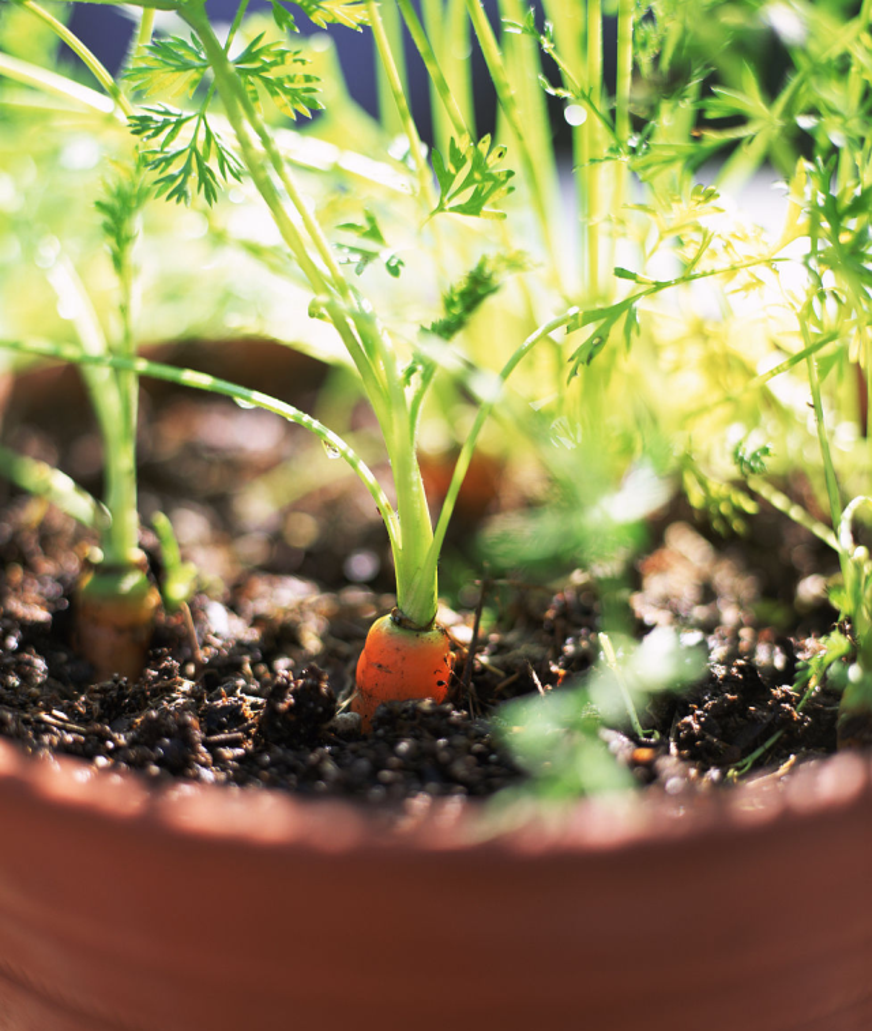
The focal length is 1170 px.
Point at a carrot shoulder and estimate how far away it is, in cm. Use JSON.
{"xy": [401, 666], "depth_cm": 28.8}
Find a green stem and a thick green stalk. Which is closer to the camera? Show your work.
Green stem: at (478, 428), depth: about 26.9 cm
Thick green stalk: at (105, 417), depth: about 35.3 cm
Compare the depths: 26.9 < 35.3
Closer to the camera: green stem
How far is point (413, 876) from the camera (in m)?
0.211
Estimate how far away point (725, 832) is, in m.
0.210
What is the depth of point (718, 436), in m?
0.354
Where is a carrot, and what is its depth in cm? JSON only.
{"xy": [116, 619], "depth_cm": 32.2}
